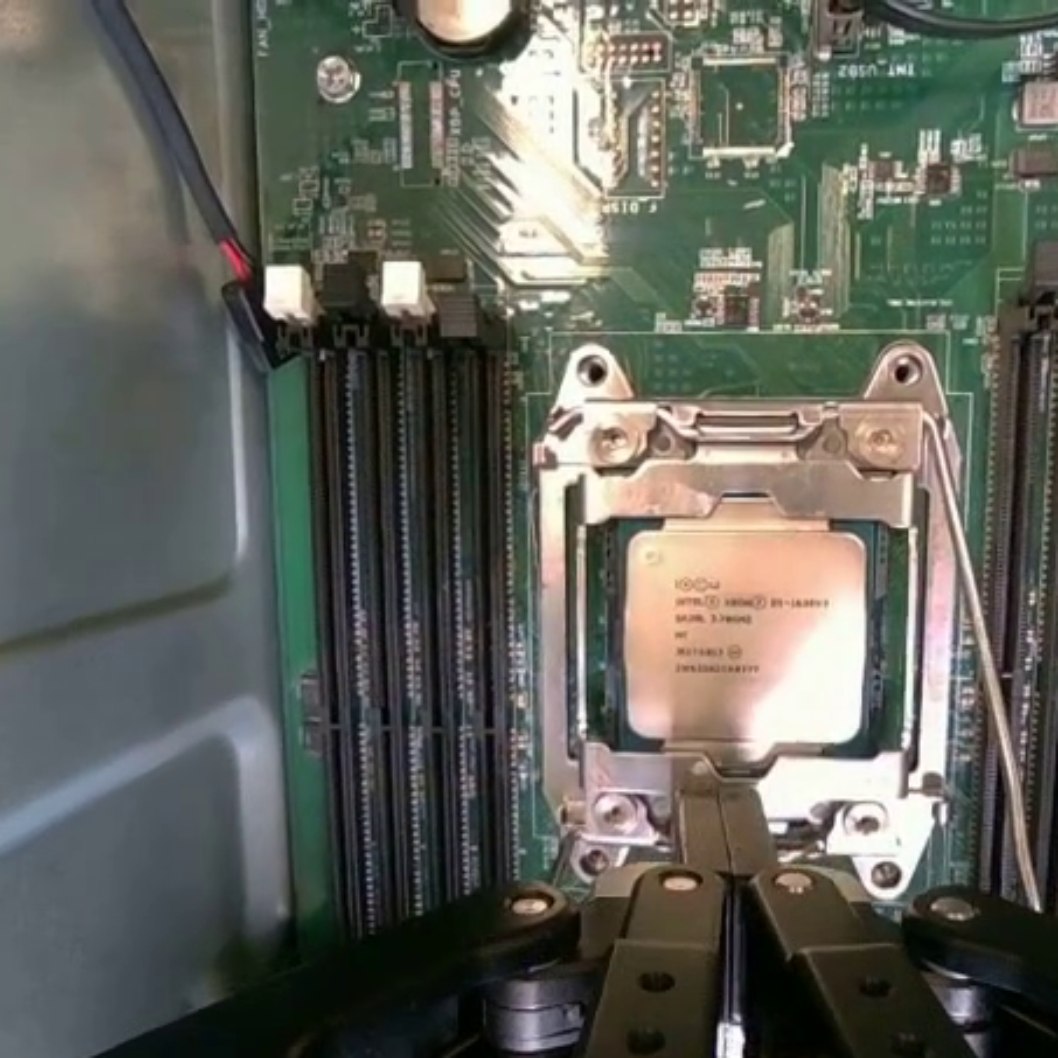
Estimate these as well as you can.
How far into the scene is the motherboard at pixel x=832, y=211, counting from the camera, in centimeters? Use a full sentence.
The motherboard at pixel x=832, y=211 is at a depth of 16.1 cm.
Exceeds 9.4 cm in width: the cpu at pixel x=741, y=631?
No.
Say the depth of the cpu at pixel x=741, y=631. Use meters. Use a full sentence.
Measured from the camera, the cpu at pixel x=741, y=631 is 0.163 m away.
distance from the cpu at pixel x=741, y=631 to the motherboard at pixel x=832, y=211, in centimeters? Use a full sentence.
The straight-line distance between the cpu at pixel x=741, y=631 and the motherboard at pixel x=832, y=211 is 7.6 cm.
